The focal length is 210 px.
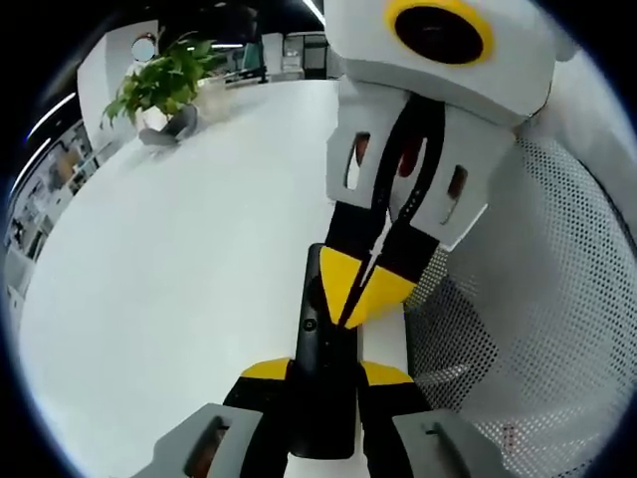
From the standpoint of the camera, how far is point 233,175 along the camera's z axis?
252 mm

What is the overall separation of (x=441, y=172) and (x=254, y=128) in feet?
1.423

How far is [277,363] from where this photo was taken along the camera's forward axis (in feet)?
0.317

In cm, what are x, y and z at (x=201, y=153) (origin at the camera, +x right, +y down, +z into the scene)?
(-24.0, -19.4, 30.8)

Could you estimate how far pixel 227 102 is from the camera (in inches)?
16.89

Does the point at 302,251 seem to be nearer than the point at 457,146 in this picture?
No

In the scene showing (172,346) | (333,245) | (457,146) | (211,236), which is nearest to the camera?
(457,146)

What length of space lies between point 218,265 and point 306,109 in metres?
0.505

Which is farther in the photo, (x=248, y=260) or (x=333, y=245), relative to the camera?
(x=248, y=260)

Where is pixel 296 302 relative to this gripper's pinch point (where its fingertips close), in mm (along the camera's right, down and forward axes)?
(-22, -17, 27)

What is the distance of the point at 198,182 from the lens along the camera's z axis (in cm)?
24.6

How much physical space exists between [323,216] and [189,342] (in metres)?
0.166

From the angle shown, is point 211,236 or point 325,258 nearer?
point 325,258

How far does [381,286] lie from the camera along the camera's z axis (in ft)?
0.313

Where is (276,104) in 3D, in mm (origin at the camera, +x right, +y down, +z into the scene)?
(-166, -480, 518)

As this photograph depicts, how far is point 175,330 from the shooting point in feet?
0.423

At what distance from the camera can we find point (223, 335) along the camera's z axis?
0.132 metres

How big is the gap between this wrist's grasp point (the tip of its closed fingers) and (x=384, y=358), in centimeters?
4.4

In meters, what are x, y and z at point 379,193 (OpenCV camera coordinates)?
(0.022, -0.028, 0.088)

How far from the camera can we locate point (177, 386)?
0.336 feet

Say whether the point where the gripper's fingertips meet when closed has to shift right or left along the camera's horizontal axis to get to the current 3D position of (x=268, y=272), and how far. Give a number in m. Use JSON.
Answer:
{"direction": "left", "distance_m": 0.047}

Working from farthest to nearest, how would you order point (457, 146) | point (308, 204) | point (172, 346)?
point (308, 204) > point (172, 346) > point (457, 146)

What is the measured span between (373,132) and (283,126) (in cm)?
38.0

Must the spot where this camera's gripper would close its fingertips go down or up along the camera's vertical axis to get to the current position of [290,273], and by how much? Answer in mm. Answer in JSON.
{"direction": "up", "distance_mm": 37}

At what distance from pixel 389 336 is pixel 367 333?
0.053 feet

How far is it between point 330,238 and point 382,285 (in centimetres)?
3.3

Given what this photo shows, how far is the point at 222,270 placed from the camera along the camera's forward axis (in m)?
0.165
